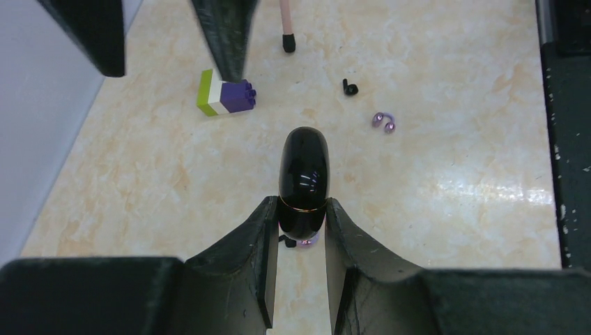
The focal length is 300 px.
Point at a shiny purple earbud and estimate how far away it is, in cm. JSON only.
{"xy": [384, 122], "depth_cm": 38.1}
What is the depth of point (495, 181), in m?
0.320
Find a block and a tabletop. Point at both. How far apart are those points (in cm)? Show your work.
Block: pixel (226, 96), depth: about 42.8 cm
Tabletop: pixel (453, 209), depth: about 32.1 cm
Offset across the image: about 30.6 cm
Depth offset = 42.8 - 32.1 = 10.7 cm
Total distance = sqrt(offset across the image^2 + depth offset^2) = sqrt(30.6^2 + 10.7^2) = 32.4 cm
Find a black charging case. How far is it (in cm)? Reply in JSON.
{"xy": [303, 164], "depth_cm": 12.9}
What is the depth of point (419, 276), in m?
0.034
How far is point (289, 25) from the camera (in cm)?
44.3
